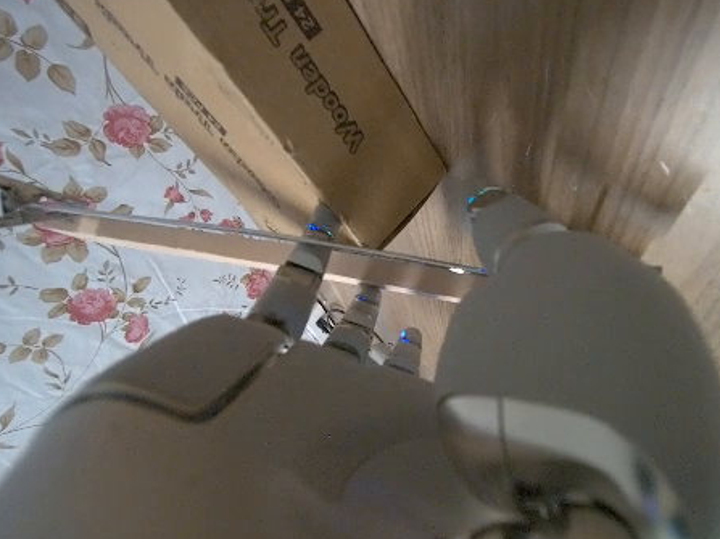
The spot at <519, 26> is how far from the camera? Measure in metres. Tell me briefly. Maybe 0.093 metres.
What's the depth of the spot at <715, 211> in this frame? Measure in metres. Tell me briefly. Around 0.088 metres.
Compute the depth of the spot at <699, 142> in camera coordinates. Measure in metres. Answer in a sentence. It's roughly 0.081 metres from the lens.
